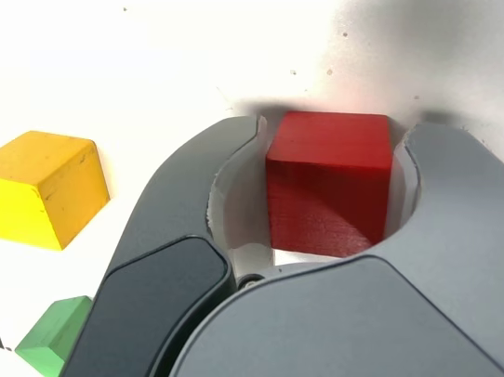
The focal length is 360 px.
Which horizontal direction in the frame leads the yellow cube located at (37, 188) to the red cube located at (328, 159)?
Right.
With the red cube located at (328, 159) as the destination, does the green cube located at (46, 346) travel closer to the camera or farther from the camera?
Closer.
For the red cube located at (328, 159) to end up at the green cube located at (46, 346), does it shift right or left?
Left.
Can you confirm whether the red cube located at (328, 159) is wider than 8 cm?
No.
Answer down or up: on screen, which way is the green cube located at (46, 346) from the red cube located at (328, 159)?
Down.
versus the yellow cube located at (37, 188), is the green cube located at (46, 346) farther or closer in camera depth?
Farther.
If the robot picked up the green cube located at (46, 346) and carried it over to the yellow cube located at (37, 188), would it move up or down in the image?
Up.
